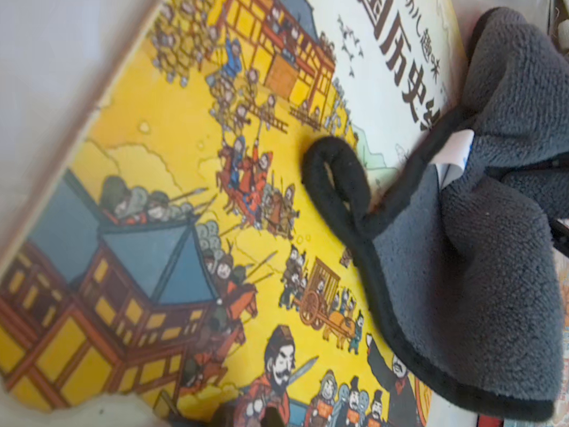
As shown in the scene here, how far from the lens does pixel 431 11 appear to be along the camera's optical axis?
0.604ft

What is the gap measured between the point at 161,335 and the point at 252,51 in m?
0.07

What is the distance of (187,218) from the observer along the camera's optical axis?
8.6 cm

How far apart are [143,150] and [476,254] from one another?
0.14 metres

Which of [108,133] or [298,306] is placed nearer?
[108,133]

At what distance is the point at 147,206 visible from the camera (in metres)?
0.08

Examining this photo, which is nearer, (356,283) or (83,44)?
(83,44)

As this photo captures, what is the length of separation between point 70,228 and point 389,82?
0.439ft

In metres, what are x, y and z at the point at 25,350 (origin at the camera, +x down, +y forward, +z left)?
(0.024, 0.062, 0.048)

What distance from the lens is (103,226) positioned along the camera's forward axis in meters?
0.07

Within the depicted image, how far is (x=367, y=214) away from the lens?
0.447ft

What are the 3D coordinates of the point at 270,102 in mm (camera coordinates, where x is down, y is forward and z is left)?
(-30, 103, 5)

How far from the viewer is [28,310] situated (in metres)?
0.06

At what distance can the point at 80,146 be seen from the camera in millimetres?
67

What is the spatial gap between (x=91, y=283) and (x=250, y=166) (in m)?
0.05

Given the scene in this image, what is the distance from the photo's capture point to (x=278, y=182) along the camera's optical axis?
0.357 ft

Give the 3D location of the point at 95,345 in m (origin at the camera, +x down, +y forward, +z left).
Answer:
(0.026, 0.071, 0.040)

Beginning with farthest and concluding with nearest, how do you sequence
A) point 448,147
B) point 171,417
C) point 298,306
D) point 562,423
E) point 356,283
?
point 562,423 → point 448,147 → point 356,283 → point 298,306 → point 171,417

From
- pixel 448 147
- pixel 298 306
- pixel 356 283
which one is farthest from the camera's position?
pixel 448 147

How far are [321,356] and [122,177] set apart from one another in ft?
0.30

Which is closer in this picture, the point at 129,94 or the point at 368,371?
the point at 129,94

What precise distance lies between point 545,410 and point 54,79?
0.17m

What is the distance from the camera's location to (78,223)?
6.8cm
